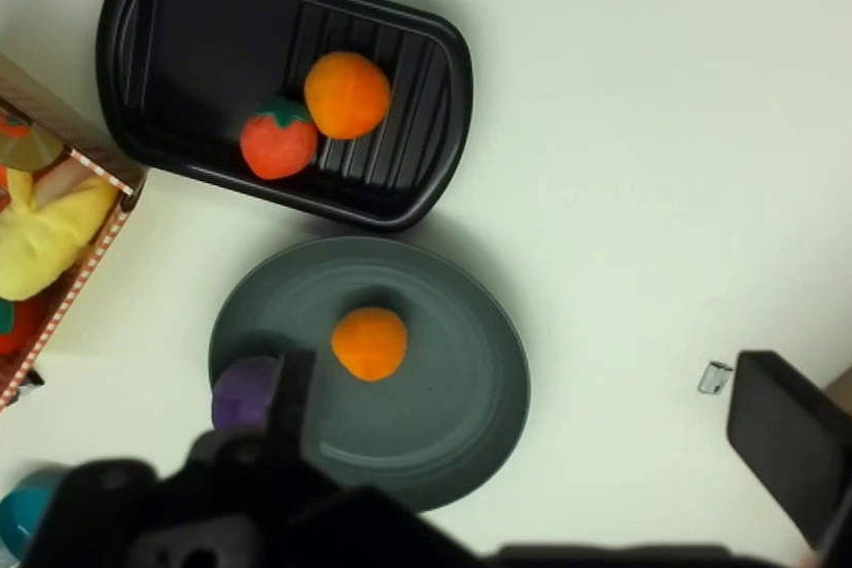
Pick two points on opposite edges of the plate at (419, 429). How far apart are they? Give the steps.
Physical size ≈ 24.4 cm
Edge pixels: (258, 267), (506, 458)
Size in the image = sqrt((506 - 258)^2 + (458 - 267)^2) = 313 px
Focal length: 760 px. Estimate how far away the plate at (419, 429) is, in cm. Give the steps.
Depth = focal length * physical size / size in the image = 760 * 24.4 / 313 = 59.2 cm
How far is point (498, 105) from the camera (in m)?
0.524
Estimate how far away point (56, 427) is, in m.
0.694
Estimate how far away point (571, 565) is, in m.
0.095
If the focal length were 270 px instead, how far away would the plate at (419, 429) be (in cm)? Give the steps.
Depth = focal length * physical size / size in the image = 270 * 24.4 / 313 = 21.0 cm
